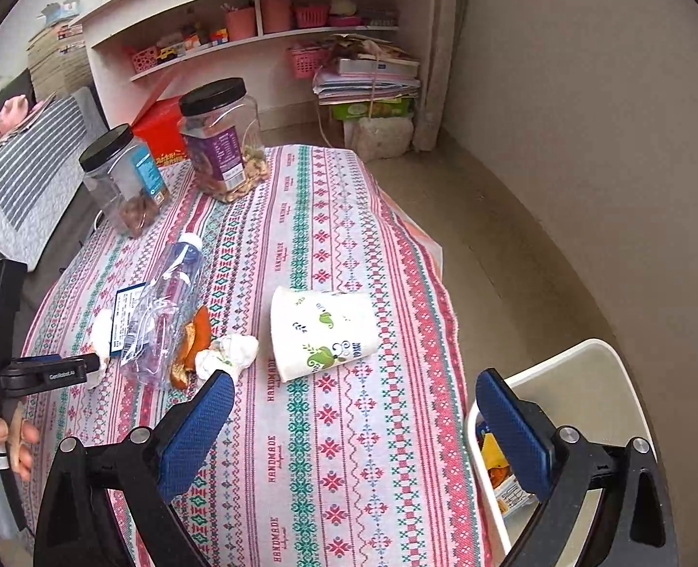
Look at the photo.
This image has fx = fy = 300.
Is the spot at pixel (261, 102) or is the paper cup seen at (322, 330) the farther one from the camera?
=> the spot at pixel (261, 102)
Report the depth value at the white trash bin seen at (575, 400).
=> 29.9 cm
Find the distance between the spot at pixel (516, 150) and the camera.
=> 64.5 cm
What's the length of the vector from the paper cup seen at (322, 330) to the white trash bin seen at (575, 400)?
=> 36.2 cm
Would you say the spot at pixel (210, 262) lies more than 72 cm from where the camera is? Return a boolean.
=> false
